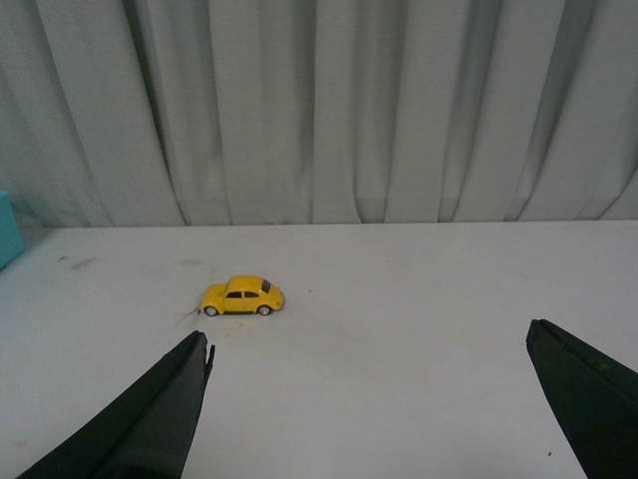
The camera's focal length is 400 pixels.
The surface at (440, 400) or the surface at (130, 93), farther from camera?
the surface at (130, 93)
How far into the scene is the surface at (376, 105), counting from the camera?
approximately 23.0 inches
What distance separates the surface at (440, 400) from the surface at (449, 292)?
approximately 7.4 inches
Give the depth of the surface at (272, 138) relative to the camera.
approximately 23.2 inches
